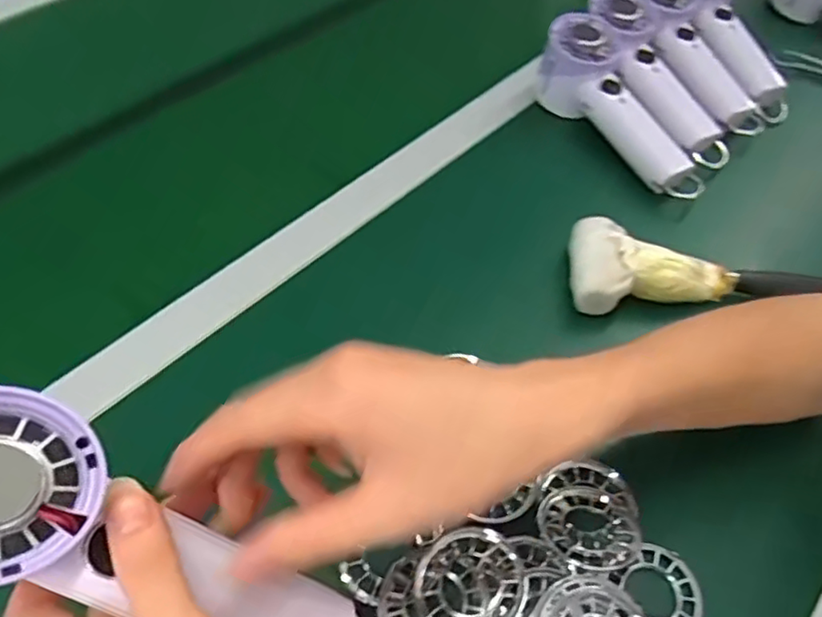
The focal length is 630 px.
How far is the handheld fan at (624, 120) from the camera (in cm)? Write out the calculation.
Opposite edges: (569, 12), (688, 198)
Real size ≈ 19.1 cm
Size in the image = √((688 − 569)² + (198 − 12)²) = 221 px
Distance from the camera = focal length × real size ÷ size in the image = 630 × 19.1 ÷ 221 = 54.4 cm
